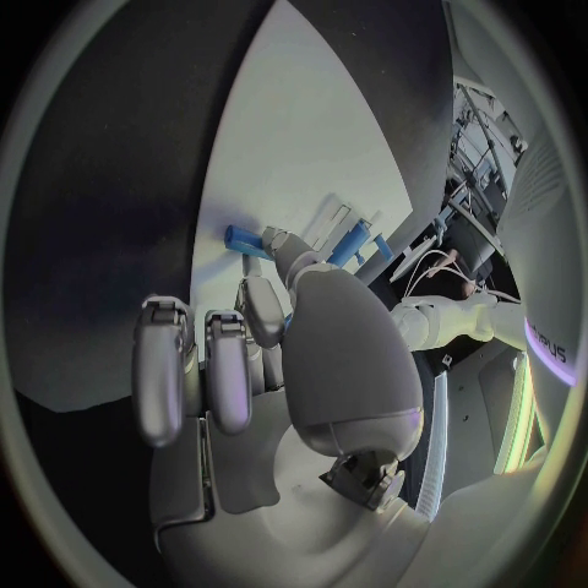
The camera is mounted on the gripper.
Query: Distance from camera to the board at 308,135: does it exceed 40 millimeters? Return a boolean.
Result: true
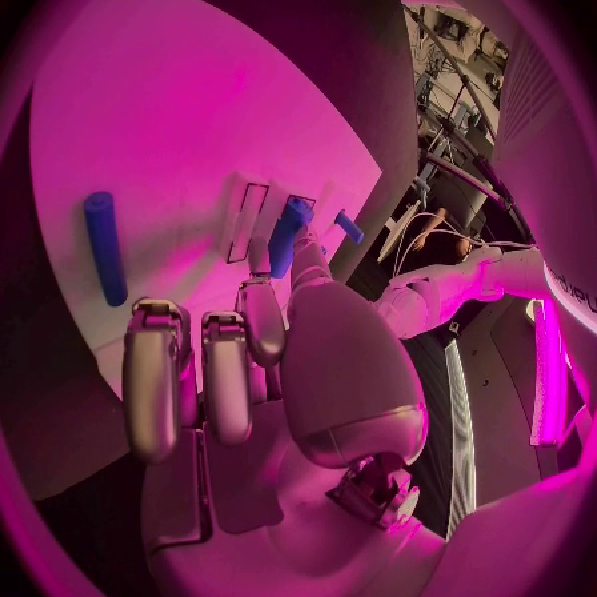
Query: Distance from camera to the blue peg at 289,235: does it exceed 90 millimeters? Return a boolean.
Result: true
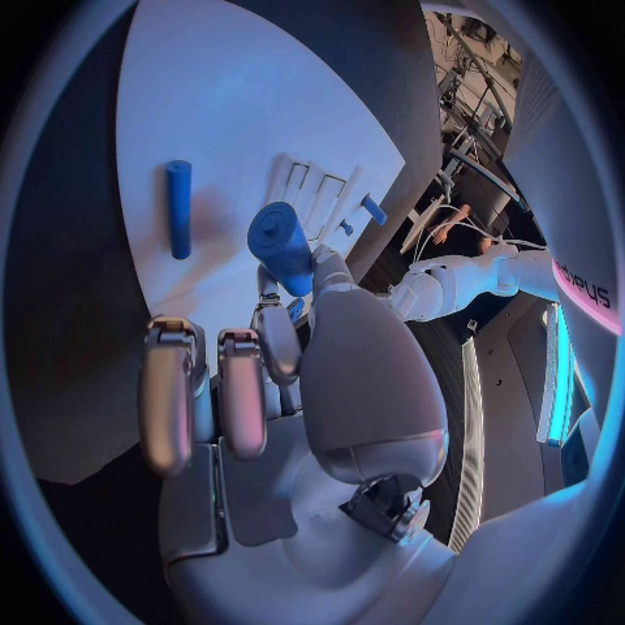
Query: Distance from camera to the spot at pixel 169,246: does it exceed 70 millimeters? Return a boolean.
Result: true
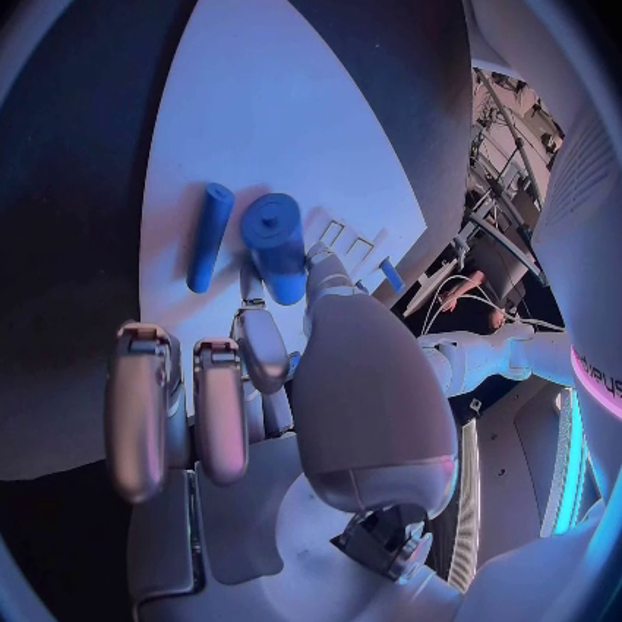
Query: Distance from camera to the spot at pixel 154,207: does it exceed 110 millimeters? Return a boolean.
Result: false
